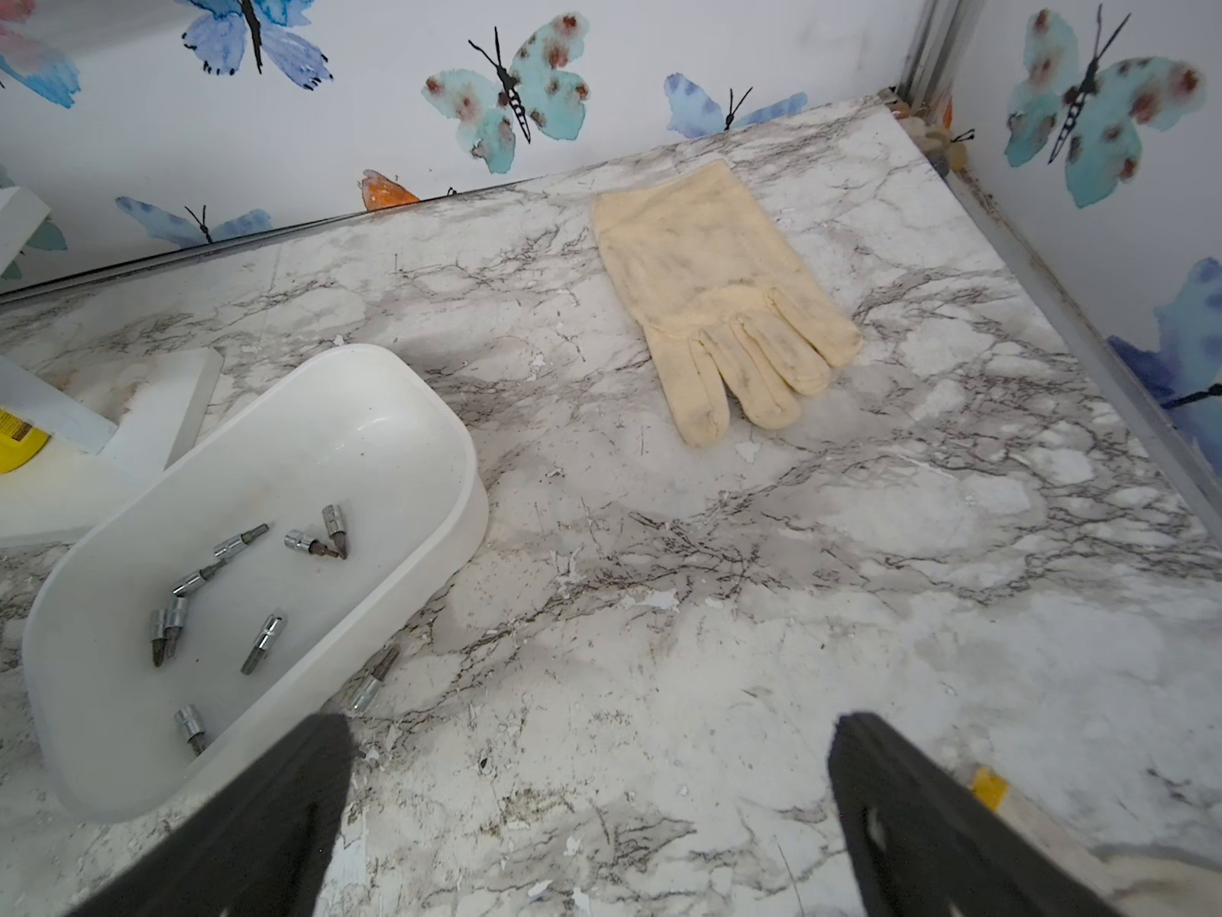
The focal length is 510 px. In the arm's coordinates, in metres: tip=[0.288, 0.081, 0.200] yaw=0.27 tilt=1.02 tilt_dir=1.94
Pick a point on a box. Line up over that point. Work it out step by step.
Box: at (348, 427)
Spot straight below the gripper: (639, 774)
Offset right in the image ≈ -0.200 m
Offset up in the image ≈ 0.205 m
Image right, in the arm's axes = (cos(yaw), sin(yaw)) = (cos(0.27), sin(0.27)) = (0.964, 0.267)
Image up, in the arm's axes = (-sin(yaw), cos(yaw)) = (-0.267, 0.964)
Move = offset right × image right + offset up × image up = -0.200 × (0.964, 0.267) + 0.205 × (-0.267, 0.964) = (-0.248, 0.144) m
Target = tip + move = (0.288, 0.081) + (-0.248, 0.144) = (0.040, 0.225) m
Distance to move = √((-0.248)² + 0.144²) = 0.287 m
Lined up to begin with (within 0.02 m)? 0.287 ≥ 0.02, so no
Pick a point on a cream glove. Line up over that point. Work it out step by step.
Cream glove: at (721, 301)
Spot straight below the gripper: (639, 774)
Offset right in the image ≈ 0.077 m
Offset up in the image ≈ 0.277 m
Image right, in the arm's axes = (cos(yaw), sin(yaw)) = (cos(0.27), sin(0.27)) = (0.964, 0.267)
Image up, in the arm's axes = (-sin(yaw), cos(yaw)) = (-0.267, 0.964)
Move = offset right × image right + offset up × image up = 0.077 × (0.964, 0.267) + 0.277 × (-0.267, 0.964) = (0.000, 0.288) m
Target = tip + move = (0.288, 0.081) + (0.000, 0.288) = (0.288, 0.369) m
Distance to move = √(0.000² + 0.288²) = 0.288 m
Lined up to begin with (within 0.02 m)? 0.288 ≥ 0.02, so no
